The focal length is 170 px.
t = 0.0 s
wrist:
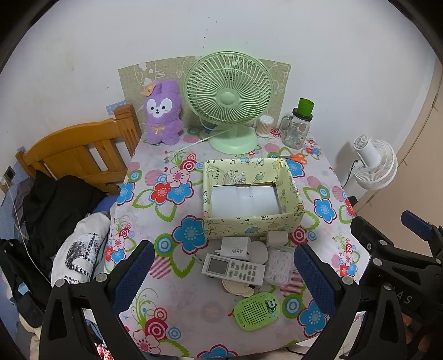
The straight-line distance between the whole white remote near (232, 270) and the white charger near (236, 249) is 0.043 meters.
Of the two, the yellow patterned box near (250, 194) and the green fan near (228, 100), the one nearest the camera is the green fan.
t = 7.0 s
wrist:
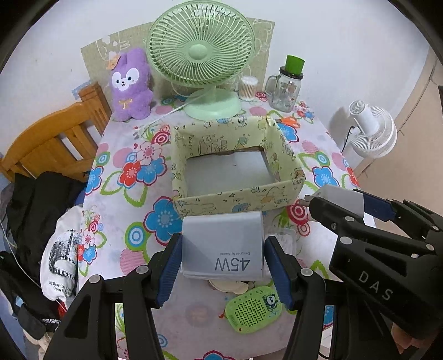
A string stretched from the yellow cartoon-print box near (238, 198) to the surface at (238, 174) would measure 0.126 meters.
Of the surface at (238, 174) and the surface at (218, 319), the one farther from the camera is the surface at (238, 174).
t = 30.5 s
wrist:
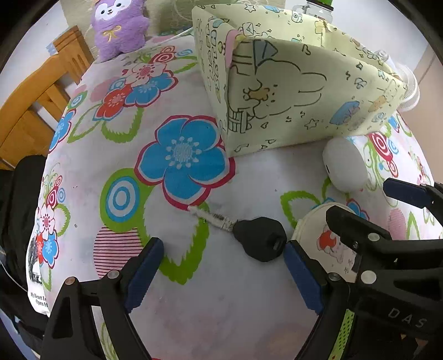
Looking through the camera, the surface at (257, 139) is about 0.117 meters away.
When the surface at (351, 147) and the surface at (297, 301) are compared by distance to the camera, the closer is the surface at (297, 301).
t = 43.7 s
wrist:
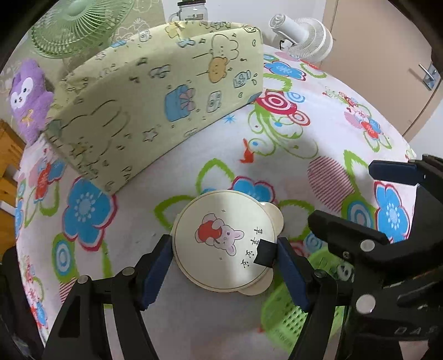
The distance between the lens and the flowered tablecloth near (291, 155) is 0.156 meters.
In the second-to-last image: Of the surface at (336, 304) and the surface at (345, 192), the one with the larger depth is the surface at (345, 192).
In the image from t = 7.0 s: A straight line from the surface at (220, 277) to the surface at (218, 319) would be 0.195 meters long.
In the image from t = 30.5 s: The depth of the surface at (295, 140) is 0.131 meters.
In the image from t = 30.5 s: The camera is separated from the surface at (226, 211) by 0.125 meters.
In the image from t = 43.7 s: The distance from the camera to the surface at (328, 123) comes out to 0.178 meters.
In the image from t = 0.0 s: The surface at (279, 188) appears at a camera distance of 0.411 meters.
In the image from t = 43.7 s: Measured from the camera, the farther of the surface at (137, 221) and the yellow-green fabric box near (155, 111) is the surface at (137, 221).
